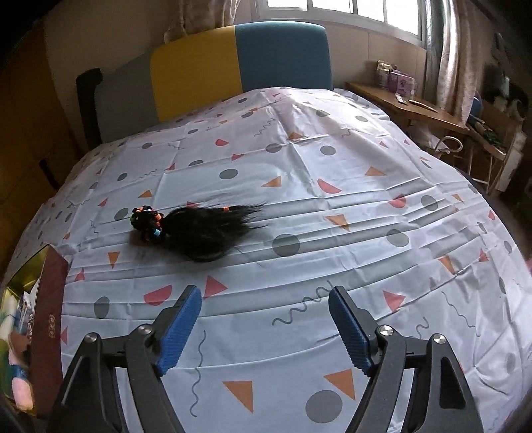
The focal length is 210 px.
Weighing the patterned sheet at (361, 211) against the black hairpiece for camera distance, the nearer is the black hairpiece.
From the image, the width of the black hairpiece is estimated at 6.1 centimetres.
